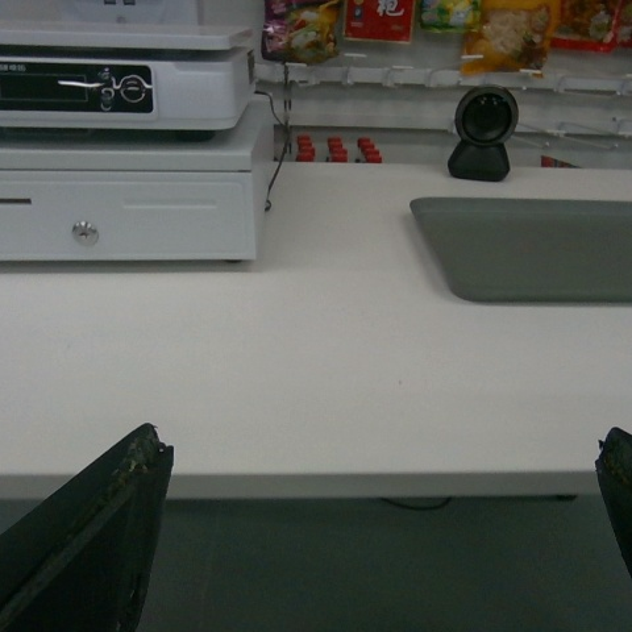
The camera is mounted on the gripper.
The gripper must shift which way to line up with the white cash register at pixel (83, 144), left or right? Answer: left
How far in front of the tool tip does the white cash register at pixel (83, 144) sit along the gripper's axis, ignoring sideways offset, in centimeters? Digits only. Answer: 38.4
